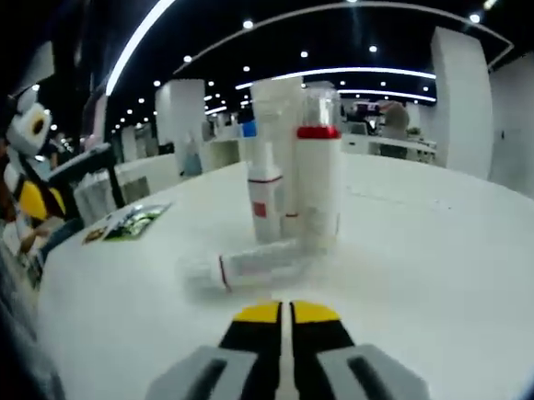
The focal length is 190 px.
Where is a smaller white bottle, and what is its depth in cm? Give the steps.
Pixel: (264, 176)
Opposite edges: (249, 191), (283, 191)
Size in pixels = 283 - 249 = 34 px
Real size ≈ 3.2 cm
Depth = focal length · real size / size in pixels = 190 · 3.2 / 34 = 17.9 cm
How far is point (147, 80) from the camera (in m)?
2.75
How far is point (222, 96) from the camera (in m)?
4.57
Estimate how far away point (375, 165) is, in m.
0.60
